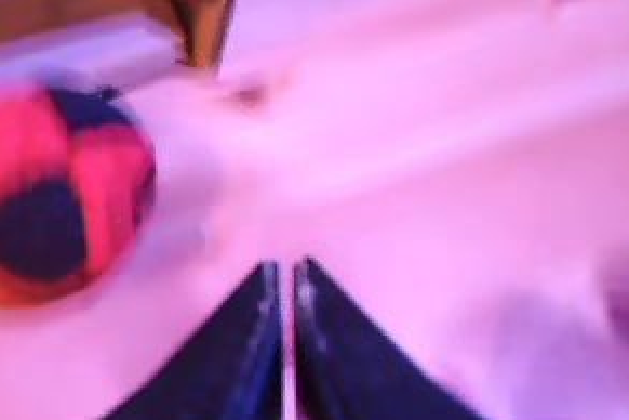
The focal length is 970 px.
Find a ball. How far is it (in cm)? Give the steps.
Pixel: (39, 176)
Opposite edges: (13, 91), (78, 286)
Span in pixels = √((78 - 13)² + (286 - 91)²) = 206 px
Physical span ≈ 5.2 cm
Distance = focal length × physical span / span in pixels = 970 × 5.2 / 206 = 24.5 cm
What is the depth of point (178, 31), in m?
0.31
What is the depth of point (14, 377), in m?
0.25
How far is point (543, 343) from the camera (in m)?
0.28
